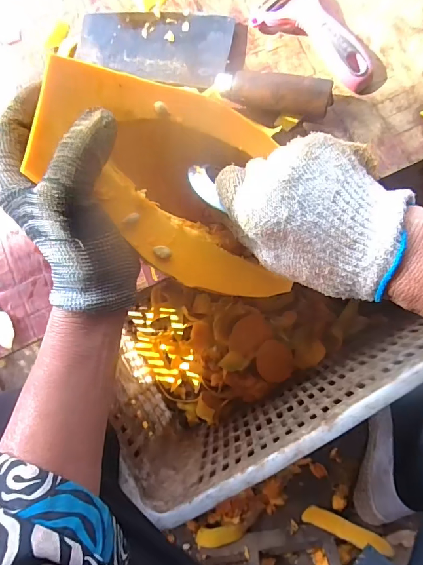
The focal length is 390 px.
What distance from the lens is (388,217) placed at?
8.51 inches

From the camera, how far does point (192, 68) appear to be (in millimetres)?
367

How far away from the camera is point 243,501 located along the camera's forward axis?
649 millimetres

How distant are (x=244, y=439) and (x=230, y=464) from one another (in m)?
0.07

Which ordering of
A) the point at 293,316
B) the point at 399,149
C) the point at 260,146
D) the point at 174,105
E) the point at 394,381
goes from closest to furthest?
the point at 174,105
the point at 260,146
the point at 399,149
the point at 394,381
the point at 293,316

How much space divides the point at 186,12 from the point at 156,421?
51.3 cm

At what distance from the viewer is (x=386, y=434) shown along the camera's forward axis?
22.39 inches

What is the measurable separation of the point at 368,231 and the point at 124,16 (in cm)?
33.5

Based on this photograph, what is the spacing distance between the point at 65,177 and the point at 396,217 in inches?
7.06

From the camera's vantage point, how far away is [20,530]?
20.0 cm

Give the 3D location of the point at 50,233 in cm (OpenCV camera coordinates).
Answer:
(-8.8, -2.7, 21.3)

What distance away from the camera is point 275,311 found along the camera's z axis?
0.65 meters

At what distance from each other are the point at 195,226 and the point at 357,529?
23.92 inches

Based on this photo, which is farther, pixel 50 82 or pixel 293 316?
pixel 293 316

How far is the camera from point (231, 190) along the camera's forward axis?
236mm

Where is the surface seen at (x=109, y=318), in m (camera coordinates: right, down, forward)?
(-0.063, 0.022, 0.241)

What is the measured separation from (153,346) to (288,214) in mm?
505

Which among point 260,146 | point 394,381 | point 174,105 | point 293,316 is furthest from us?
point 293,316

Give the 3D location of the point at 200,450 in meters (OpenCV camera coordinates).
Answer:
(-0.015, 0.235, 0.546)

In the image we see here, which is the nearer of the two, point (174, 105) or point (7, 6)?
point (174, 105)

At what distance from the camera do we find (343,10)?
14.74 inches

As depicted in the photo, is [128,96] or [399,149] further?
[399,149]

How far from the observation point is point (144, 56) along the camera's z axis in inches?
14.73
